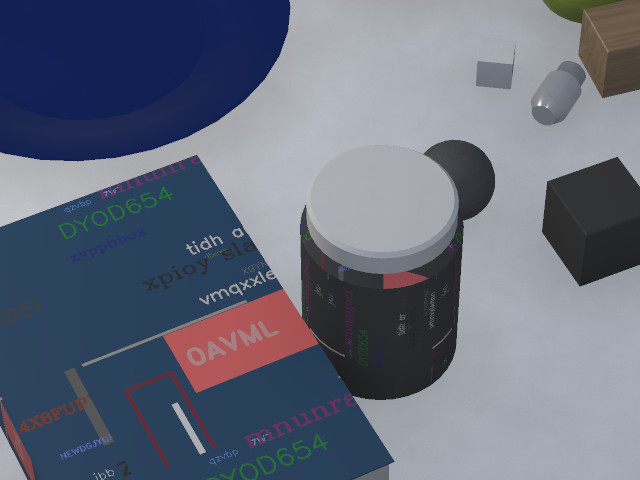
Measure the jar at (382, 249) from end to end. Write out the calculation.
True size ≈ 12.6 cm
Edge pixels: (382, 145), (382, 399)
Apparent size = 399 - 145 = 254 px
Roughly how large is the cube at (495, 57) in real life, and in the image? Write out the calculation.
True size ≈ 2.7 cm
Edge pixels: (493, 87), (498, 38)
Apparent size = sqrt((498 - 493)^2 + (87 - 38)^2) = 49 px
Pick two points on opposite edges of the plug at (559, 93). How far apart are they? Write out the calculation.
True size ≈ 2.1 cm
Edge pixels: (542, 82), (574, 104)
Apparent size = sqrt((574 - 542)^2 + (104 - 82)^2) = 39 px
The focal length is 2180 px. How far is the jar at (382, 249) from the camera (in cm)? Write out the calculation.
Distance from the camera = focal length * true size / apparent size = 2180 * 12.6 / 254 = 108.1 cm
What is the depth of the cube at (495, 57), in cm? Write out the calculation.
Distance from the camera = focal length * true size / apparent size = 2180 * 2.7 / 49 = 120.1 cm
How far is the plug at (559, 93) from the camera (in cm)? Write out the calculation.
Distance from the camera = focal length * true size / apparent size = 2180 * 2.1 / 39 = 117.4 cm
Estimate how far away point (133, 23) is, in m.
1.246
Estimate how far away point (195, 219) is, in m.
1.106
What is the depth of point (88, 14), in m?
1.251
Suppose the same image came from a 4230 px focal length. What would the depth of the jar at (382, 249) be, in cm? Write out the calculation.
Distance from the camera = focal length * true size / apparent size = 4230 * 12.6 / 254 = 209.8 cm
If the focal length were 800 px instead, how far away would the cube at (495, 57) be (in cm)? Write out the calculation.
Distance from the camera = focal length * true size / apparent size = 800 * 2.7 / 49 = 44.1 cm
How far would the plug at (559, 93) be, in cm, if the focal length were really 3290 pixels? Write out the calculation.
Distance from the camera = focal length * true size / apparent size = 3290 * 2.1 / 39 = 177.2 cm
